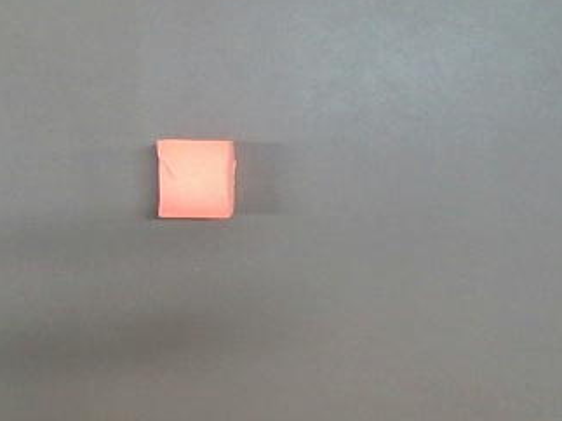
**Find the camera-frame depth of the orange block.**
approx. 21.9 in

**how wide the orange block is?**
approx. 2.5 in

